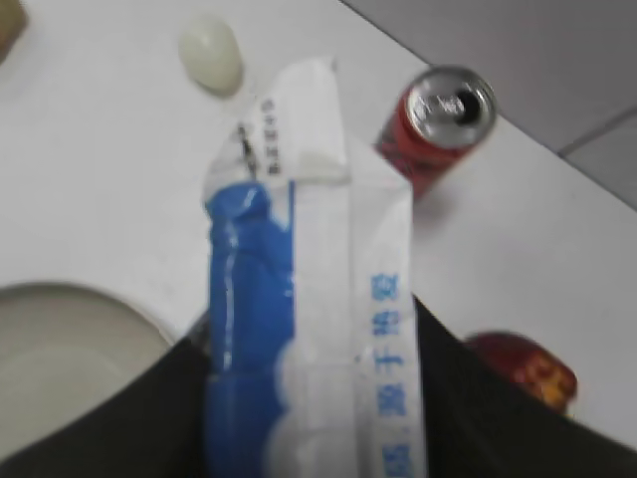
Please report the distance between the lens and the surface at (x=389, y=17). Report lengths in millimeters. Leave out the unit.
405
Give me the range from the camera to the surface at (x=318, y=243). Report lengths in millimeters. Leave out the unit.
75
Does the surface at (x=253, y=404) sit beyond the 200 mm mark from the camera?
no
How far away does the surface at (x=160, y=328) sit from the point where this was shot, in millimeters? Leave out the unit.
334
